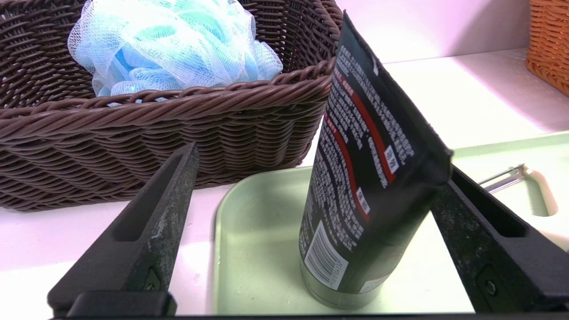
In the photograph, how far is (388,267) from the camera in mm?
101

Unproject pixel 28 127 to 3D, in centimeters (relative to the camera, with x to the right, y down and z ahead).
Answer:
(-11.1, -1.5, 12.3)

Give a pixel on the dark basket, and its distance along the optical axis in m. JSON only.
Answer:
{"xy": [155, 129], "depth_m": 0.144}

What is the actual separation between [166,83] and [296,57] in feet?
0.416

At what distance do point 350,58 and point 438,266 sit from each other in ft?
0.437

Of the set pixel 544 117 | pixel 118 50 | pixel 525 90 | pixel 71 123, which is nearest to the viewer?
pixel 71 123

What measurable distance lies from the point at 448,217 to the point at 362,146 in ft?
0.133

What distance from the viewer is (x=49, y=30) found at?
0.260 meters

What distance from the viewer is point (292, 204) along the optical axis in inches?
7.89

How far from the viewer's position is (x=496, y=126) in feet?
0.827

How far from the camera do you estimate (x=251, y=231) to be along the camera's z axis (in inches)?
7.36

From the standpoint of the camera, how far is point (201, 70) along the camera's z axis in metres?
0.168

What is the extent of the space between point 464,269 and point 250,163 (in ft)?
0.456

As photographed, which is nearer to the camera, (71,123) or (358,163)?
(358,163)

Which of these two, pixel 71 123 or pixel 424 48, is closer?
pixel 71 123

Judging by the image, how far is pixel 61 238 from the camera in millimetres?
196

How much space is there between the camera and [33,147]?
13.9cm

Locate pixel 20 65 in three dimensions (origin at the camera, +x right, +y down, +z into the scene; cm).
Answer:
(-23.9, -8.7, 25.8)
